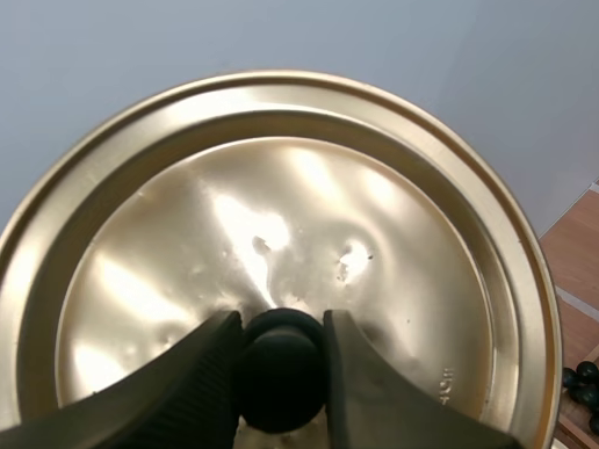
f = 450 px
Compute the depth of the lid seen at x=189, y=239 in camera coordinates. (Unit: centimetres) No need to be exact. 15
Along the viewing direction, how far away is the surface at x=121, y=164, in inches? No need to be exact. 6
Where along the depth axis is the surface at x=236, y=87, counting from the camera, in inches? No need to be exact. 6
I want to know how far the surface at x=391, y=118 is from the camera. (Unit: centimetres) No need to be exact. 15
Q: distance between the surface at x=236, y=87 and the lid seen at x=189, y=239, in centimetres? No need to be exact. 5
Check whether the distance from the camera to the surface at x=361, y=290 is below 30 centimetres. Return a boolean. true
